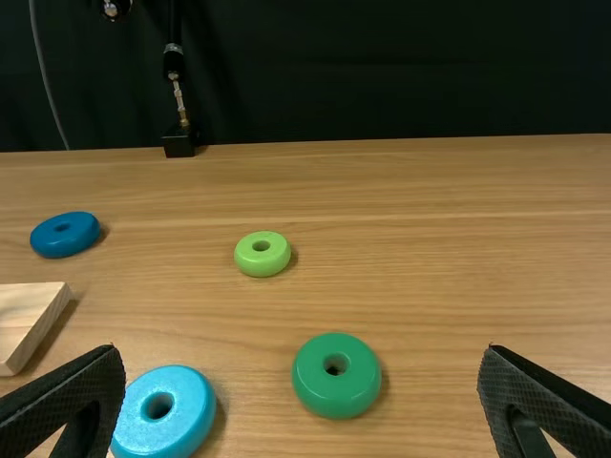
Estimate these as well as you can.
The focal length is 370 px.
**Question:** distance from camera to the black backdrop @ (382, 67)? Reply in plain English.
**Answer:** It's roughly 62.7 cm from the lens.

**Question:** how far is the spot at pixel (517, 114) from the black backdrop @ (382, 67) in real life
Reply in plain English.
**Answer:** Just about 25.3 cm.

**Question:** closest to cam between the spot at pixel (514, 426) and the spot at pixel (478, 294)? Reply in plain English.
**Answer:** The spot at pixel (514, 426), by the look of it.

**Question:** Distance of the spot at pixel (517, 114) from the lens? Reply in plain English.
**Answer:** The depth is 64.3 cm.

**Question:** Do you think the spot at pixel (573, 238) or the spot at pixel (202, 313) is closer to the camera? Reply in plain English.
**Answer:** I'd say the spot at pixel (202, 313).

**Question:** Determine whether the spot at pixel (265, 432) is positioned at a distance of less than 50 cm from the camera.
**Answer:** Yes

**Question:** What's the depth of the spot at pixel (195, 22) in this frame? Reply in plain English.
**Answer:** 62.0 cm, roughly.

